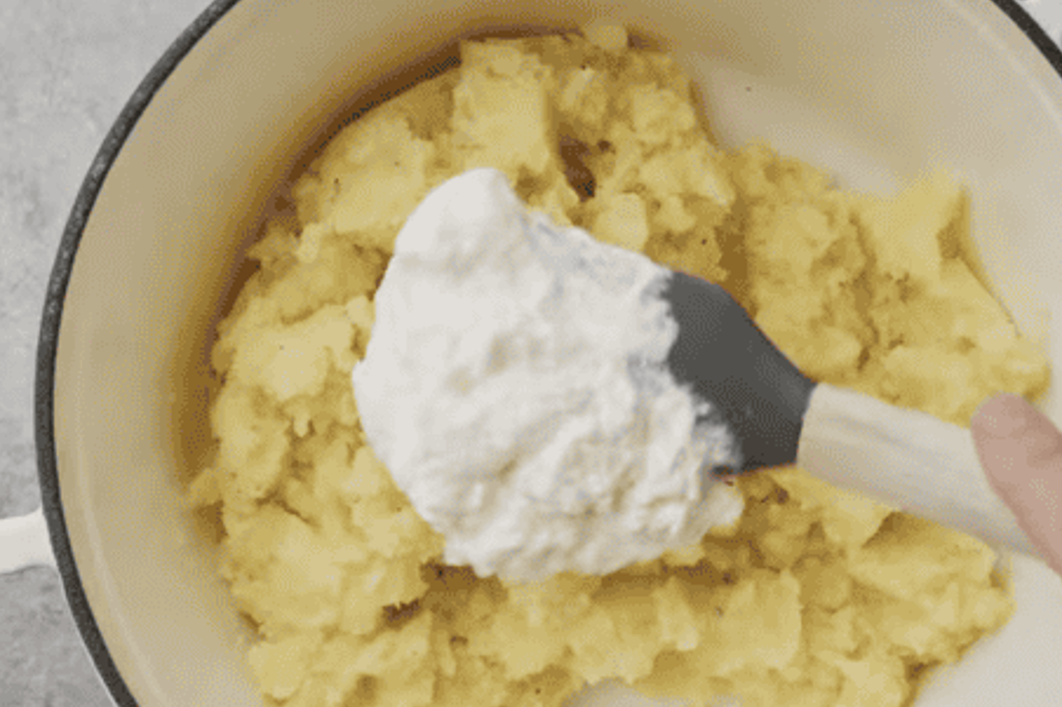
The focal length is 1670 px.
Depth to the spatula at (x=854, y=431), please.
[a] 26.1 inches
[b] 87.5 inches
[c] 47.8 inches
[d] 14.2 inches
d
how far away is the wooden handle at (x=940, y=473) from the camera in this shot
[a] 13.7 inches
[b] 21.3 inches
a
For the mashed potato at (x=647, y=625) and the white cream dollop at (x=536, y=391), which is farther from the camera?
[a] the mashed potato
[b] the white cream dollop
a
